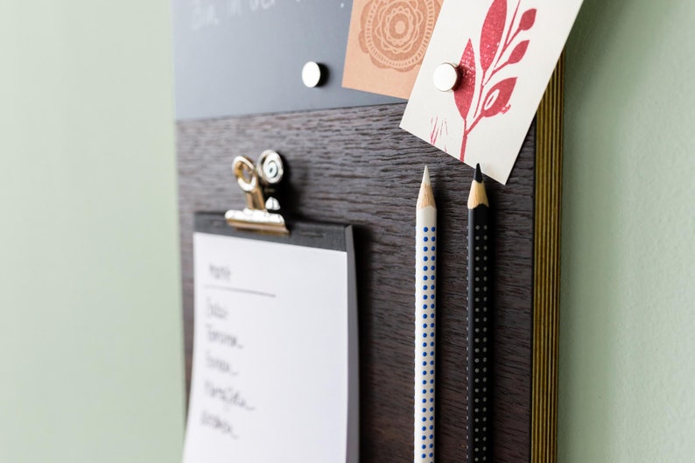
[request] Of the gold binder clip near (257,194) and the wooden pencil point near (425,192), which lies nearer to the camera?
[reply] the wooden pencil point
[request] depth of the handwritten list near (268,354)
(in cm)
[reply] 43.0 cm
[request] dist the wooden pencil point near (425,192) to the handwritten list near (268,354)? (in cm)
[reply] 11.5 cm
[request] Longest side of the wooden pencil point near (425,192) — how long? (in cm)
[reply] 1.4 cm
